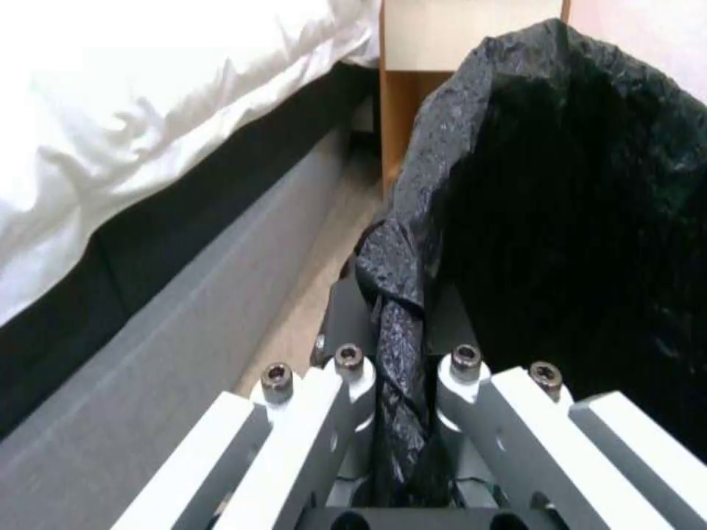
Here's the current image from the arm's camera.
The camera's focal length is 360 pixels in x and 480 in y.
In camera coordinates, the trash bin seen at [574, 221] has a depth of 17.9 centimetres.
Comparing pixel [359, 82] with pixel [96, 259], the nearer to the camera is pixel [96, 259].
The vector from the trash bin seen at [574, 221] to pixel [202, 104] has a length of 42.0 centimetres.
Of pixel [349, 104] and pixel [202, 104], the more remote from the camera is pixel [349, 104].
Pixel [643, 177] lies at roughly 16.1 centimetres from the camera.
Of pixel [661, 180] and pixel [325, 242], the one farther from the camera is pixel [325, 242].
